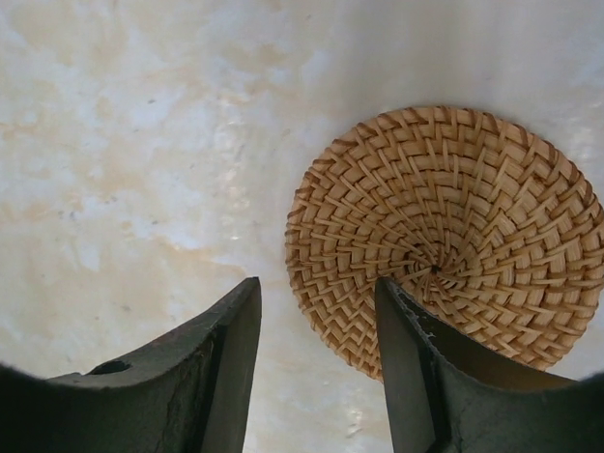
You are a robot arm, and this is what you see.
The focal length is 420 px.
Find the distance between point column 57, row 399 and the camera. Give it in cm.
It's roughly 4.1 centimeters from the lens.
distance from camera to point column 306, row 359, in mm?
It's 179 millimeters away.
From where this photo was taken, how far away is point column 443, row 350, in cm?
8.2 centimeters or so.
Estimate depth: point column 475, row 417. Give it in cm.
Its depth is about 5.1 centimeters.
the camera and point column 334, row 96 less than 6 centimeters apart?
nope
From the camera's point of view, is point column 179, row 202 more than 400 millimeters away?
nope
